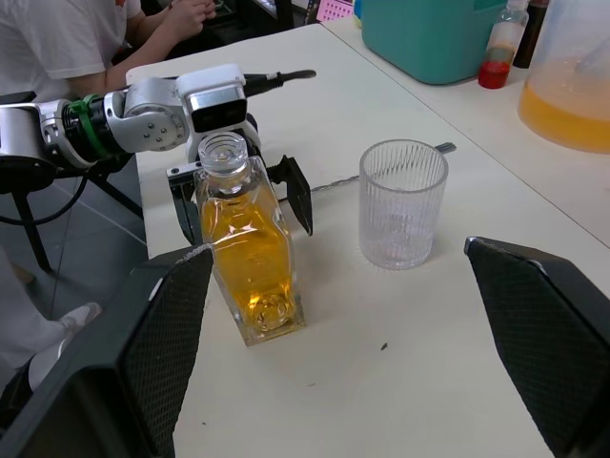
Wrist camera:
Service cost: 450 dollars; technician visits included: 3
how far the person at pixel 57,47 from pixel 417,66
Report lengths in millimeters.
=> 809
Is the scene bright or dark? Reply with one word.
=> Bright
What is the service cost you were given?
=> The service cost is 450 dollars.
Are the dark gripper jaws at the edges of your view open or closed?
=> They are open, with a wide gap between them.
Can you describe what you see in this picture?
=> A robot arm holds a glass bottle of amber liquid over a white table beside an empty ribbed clear cup, with other containers and a seated person in a white shirt in the background.
